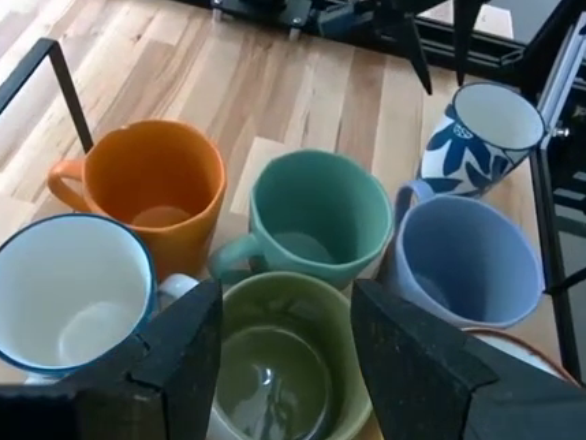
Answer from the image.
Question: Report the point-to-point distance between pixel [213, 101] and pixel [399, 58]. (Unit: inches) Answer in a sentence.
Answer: The Euclidean distance from pixel [213, 101] to pixel [399, 58] measures 10.7in.

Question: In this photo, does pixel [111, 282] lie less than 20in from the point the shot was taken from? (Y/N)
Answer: Y

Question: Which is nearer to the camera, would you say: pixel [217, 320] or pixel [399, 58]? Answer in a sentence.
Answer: Checking pixel [217, 320] against pixel [399, 58], the one with less depth is pixel [217, 320].

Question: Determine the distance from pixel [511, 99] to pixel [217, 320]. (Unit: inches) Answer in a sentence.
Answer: The vector from pixel [511, 99] to pixel [217, 320] has a length of 16.7in.

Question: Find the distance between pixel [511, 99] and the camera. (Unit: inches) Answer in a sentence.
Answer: The z-distance from the camera to pixel [511, 99] is 16.8in.

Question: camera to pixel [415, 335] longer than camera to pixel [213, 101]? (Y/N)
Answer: N

